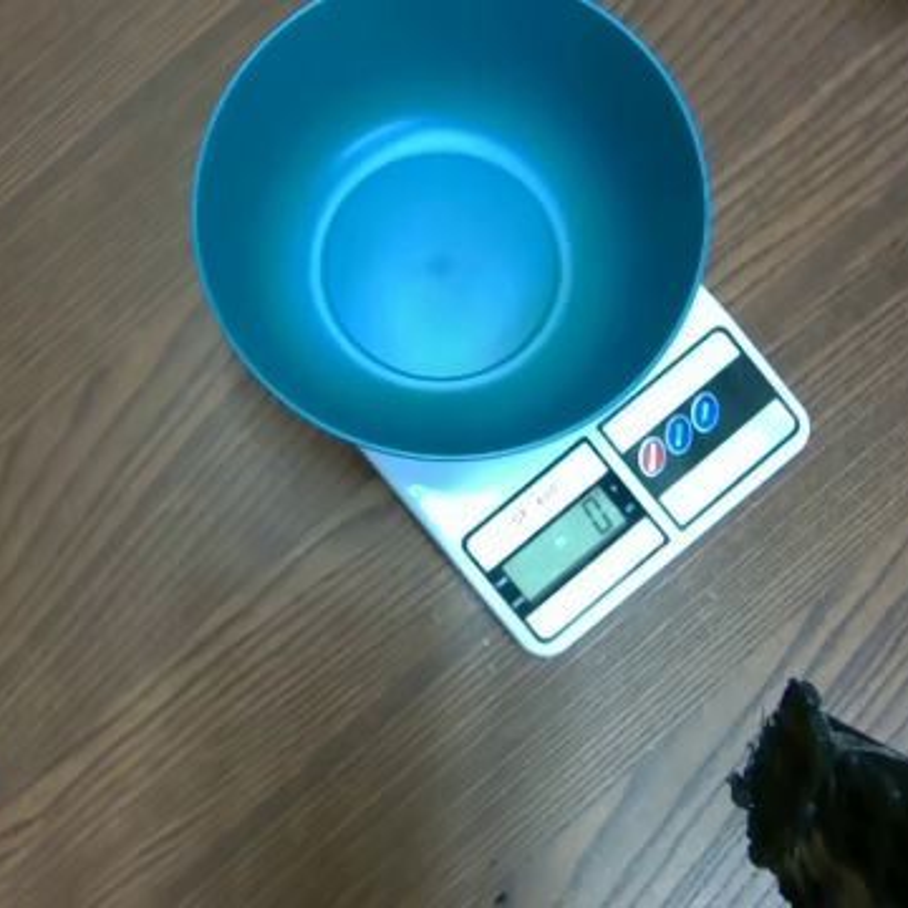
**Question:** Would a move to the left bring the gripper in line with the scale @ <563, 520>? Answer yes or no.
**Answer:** no

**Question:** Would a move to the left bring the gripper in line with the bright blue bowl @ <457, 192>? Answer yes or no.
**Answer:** no

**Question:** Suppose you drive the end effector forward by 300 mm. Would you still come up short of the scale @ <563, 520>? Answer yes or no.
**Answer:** no

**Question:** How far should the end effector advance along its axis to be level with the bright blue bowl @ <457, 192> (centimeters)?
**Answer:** 27.0 cm

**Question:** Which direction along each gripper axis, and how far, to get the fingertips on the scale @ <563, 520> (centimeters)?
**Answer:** right: 7.3 cm, down: 9.8 cm and forward: 21.7 cm

